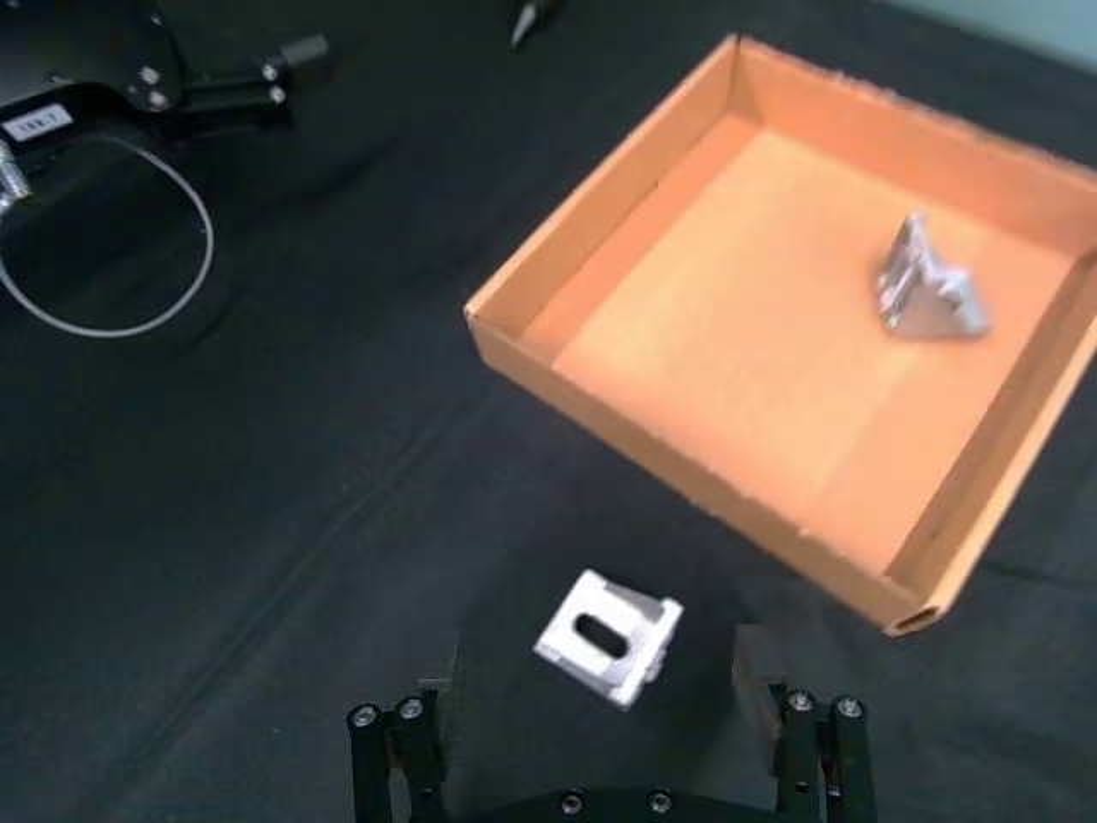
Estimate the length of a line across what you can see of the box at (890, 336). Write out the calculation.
Actual size ≈ 20.2 cm
Opposite edges: (615, 151), (1044, 440)
Apparent size = √((1044 - 615)² + (440 - 151)²) = 517 px
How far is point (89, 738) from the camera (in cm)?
24.7
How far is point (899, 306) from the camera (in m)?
0.281
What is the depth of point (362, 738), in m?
0.128
